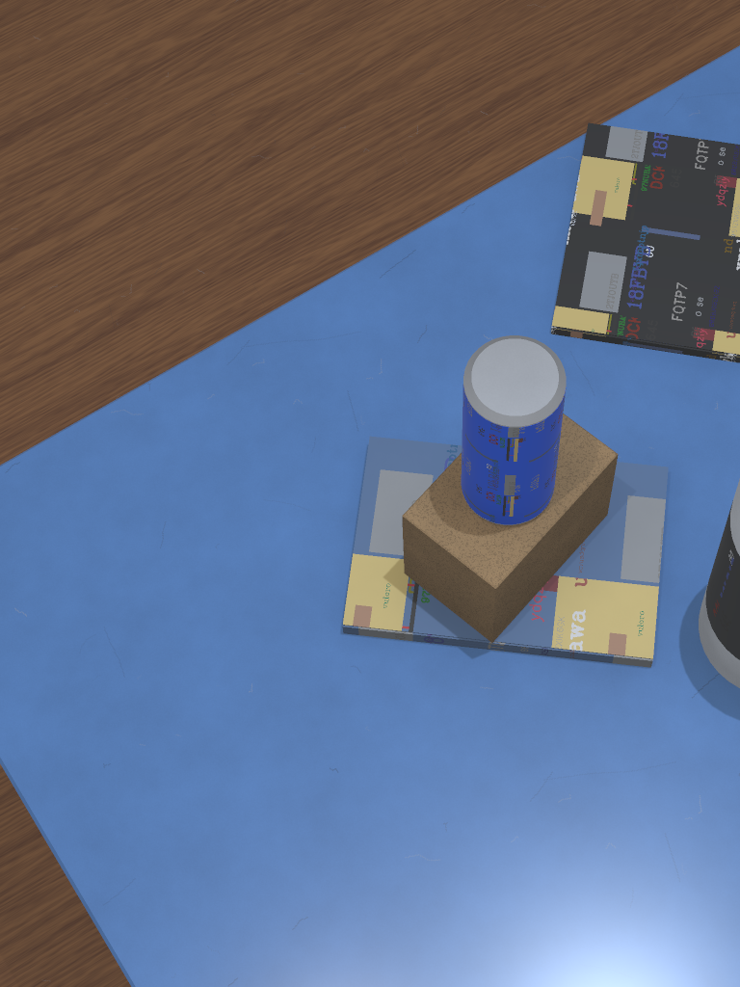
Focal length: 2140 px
What depth would a depth sensor at the camera report for the can @ column 511, row 428?
a: 0.60 m
b: 1.10 m

b

How far back from the lens is pixel column 636, row 91?
a: 2.47 m
b: 3.63 m
c: 7.85 m
d: 5.34 m

a

Please tell me the depth of the box @ column 500, row 555 as seen from the camera.
a: 0.26 m
b: 0.43 m
c: 0.72 m
d: 1.21 m

d

I'd like to know the distance between the box @ column 500, row 555 and the can @ column 511, row 428.
a: 0.13 m
b: 0.26 m
c: 0.06 m
d: 0.03 m

a

Checking: how far is pixel column 518, row 614 from my camera right now?
a: 1.29 m
b: 0.68 m

a

nearer the camera? pixel column 656, row 281 or pixel column 214, row 38
a: pixel column 214, row 38
b: pixel column 656, row 281

b

